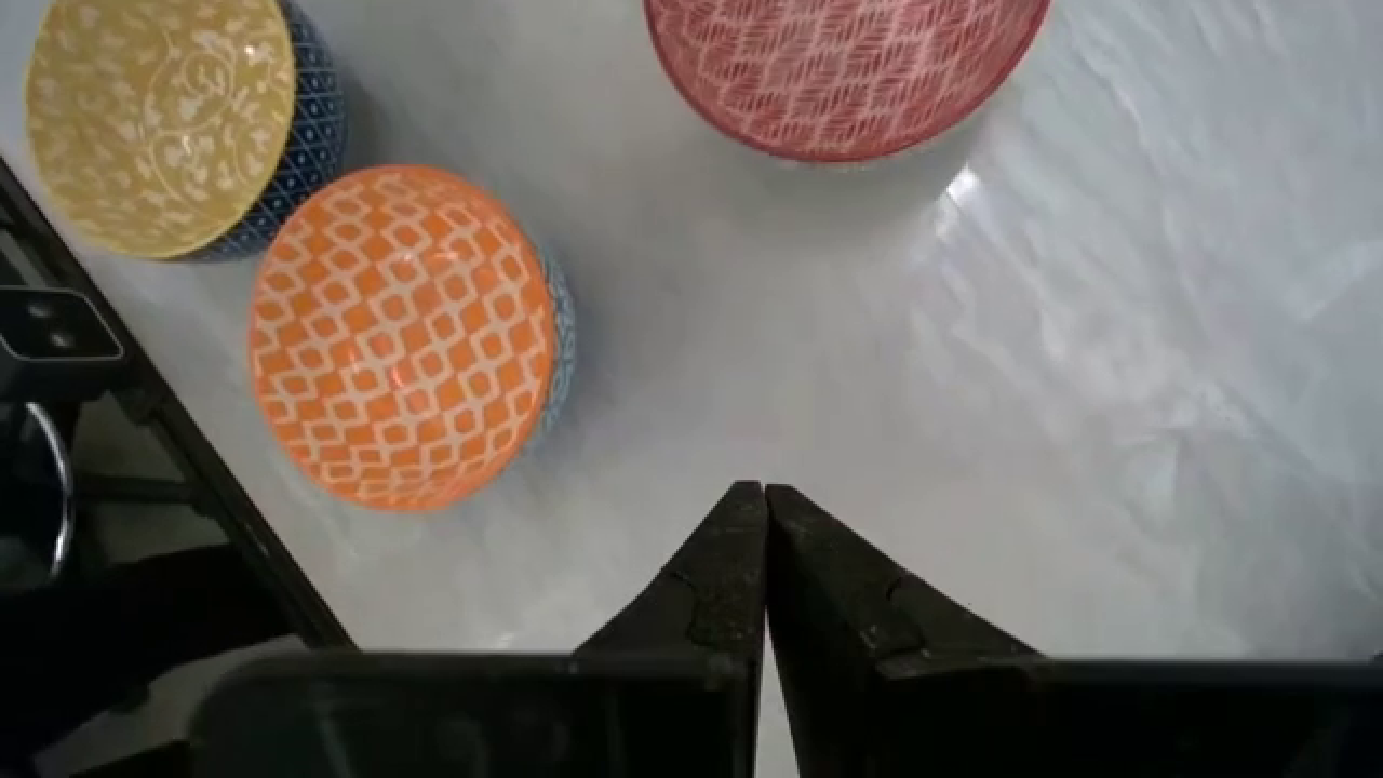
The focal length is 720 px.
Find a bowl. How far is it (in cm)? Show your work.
Pixel: (184, 106)
Opposite edges: (27, 129), (344, 129)
Size in pixels = 344 - 27 = 317 px
True size ≈ 12.4 cm
Depth = focal length · true size / size in pixels = 720 · 12.4 / 317 = 28.2 cm
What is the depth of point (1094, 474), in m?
0.25
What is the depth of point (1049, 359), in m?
0.25
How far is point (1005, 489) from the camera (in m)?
0.25
